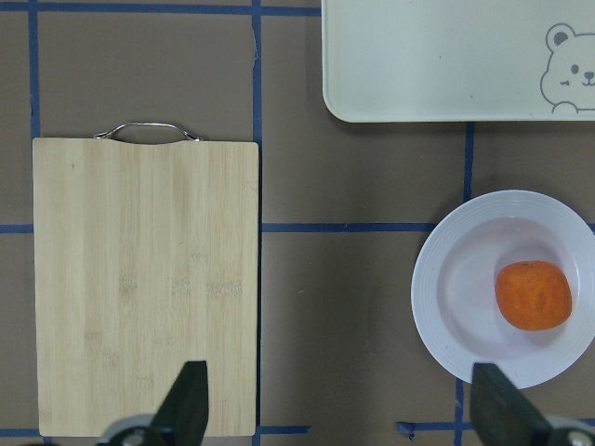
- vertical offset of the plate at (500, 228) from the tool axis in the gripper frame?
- Up: 1.8 centimetres.
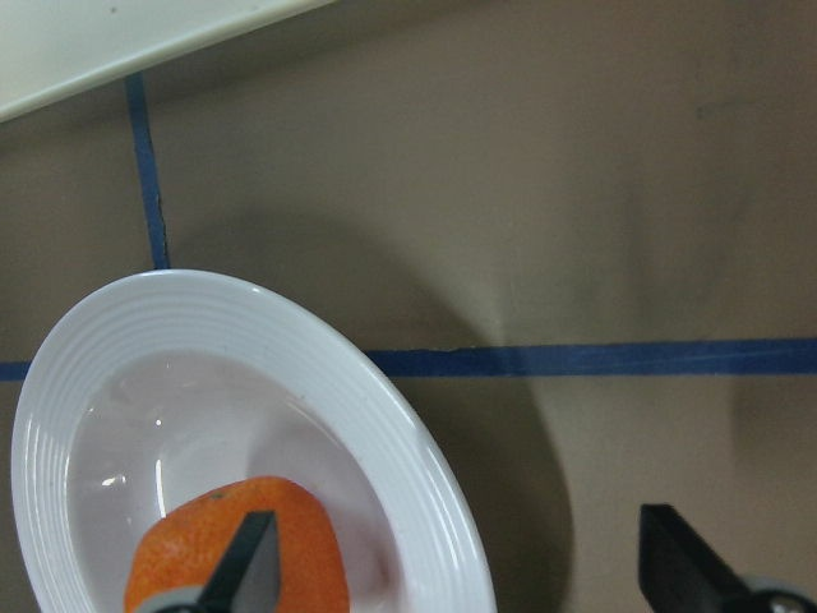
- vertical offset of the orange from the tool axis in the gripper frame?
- Down: 2.0 centimetres.
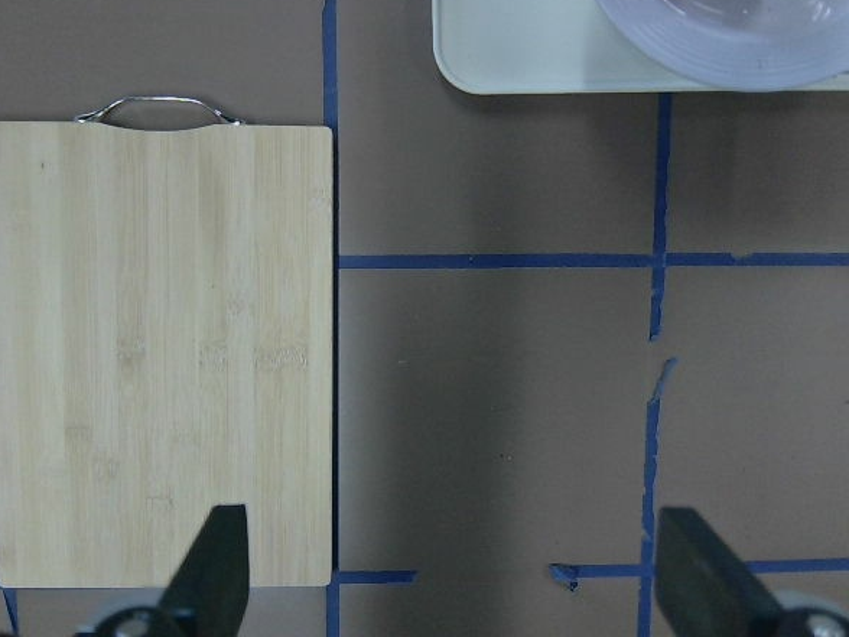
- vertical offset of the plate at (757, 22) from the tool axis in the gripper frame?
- Up: 20.6 centimetres.
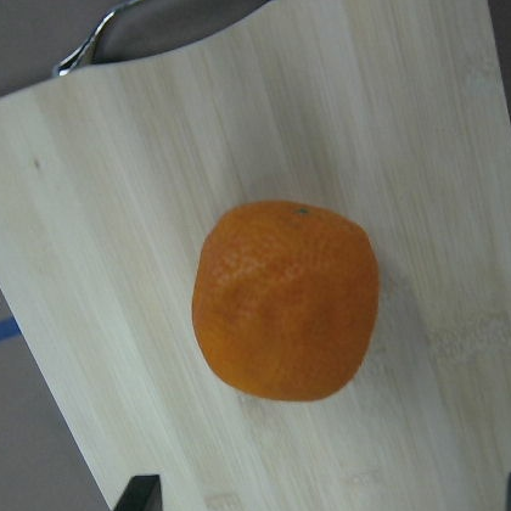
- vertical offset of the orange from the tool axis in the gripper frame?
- Up: 5.2 centimetres.
